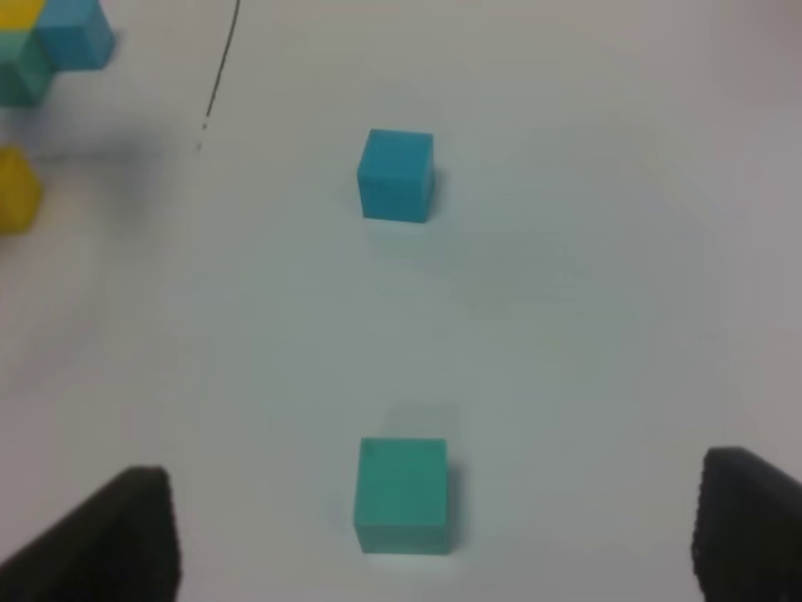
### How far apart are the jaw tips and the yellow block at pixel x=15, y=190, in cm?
Around 40.5 centimeters.

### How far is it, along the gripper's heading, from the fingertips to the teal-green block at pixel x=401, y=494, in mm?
Around 159 millimeters.

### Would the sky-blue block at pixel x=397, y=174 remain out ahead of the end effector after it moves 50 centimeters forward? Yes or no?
No.

